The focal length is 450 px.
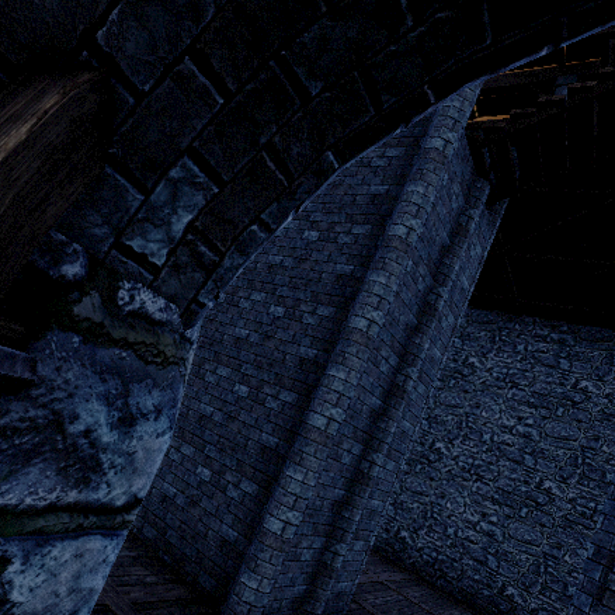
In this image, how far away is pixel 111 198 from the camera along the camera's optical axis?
1211mm

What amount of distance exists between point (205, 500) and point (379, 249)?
475cm

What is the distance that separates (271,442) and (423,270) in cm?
361

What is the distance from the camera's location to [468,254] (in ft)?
29.0

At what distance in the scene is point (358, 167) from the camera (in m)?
8.36

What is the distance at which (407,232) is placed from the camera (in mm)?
6866

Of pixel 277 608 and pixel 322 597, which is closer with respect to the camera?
pixel 277 608

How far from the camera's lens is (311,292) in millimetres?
7627

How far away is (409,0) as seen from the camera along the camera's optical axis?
4.13ft

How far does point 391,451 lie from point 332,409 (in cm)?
234

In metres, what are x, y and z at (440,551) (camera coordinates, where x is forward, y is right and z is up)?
(14.83, 4.46, -8.27)

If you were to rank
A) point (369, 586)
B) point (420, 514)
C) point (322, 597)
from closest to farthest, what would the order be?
1. point (322, 597)
2. point (369, 586)
3. point (420, 514)

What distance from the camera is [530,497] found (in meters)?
14.4

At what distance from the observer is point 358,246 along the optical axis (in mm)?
7572

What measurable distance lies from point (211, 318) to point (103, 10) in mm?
7710

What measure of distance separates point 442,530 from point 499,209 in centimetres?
1096

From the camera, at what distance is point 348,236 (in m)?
7.76

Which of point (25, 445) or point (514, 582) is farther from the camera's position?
point (514, 582)

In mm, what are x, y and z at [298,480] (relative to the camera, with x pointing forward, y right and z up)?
(5842, -129, -2348)

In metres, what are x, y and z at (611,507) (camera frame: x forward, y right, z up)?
(5.47, 3.59, -2.40)

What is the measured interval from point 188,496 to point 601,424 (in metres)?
13.4

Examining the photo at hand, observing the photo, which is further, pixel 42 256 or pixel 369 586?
pixel 369 586

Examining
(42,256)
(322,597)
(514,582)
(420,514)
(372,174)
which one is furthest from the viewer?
(420,514)
